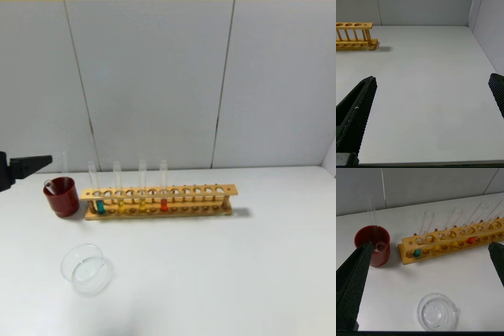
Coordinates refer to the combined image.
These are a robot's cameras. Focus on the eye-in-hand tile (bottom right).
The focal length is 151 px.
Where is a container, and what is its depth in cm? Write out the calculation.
Position in the image: (436, 313)
Edge pixels: (417, 311), (457, 312)
Span in the image = sqrt((457 - 417)^2 + (312 - 311)^2) = 40 px
True span ≈ 10.4 cm
Distance from the camera = focal length * true span / span in the image = 151 * 10.4 / 40 = 39.3 cm
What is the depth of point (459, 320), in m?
0.378
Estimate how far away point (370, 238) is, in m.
0.400
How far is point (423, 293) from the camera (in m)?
0.401
